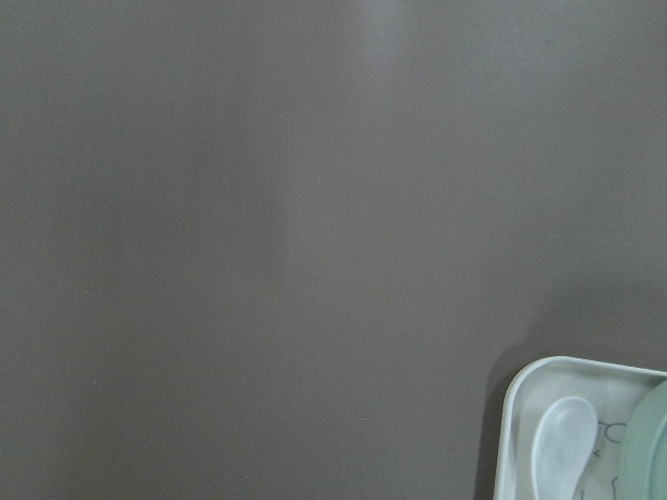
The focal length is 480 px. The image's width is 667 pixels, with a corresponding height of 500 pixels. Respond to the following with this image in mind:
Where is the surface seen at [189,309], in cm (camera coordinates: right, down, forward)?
(-8.4, 3.3, 28.2)

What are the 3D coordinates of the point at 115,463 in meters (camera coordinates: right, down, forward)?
(-0.122, 0.117, 0.269)

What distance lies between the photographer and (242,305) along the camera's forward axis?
0.936 ft

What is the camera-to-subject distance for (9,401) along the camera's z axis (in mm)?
267

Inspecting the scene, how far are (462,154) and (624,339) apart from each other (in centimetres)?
15.6

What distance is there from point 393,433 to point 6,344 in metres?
0.226

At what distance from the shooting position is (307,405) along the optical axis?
0.929ft

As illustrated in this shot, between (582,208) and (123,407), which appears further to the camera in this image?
(582,208)

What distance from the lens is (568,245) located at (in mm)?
310

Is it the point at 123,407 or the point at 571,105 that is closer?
the point at 123,407

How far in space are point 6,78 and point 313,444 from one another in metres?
0.281

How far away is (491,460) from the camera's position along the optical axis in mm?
290

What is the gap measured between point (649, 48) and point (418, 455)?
0.313 m

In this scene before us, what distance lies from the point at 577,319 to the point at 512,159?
0.109 metres

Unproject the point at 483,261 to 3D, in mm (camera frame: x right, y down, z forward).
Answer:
(93, 6, 303)

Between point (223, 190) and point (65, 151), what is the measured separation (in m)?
0.094

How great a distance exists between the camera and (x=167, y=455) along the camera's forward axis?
0.894ft

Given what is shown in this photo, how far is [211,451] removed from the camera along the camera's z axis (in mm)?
275

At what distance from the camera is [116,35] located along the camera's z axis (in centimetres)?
29.4

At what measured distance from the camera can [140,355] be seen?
0.277m

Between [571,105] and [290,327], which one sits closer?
[290,327]
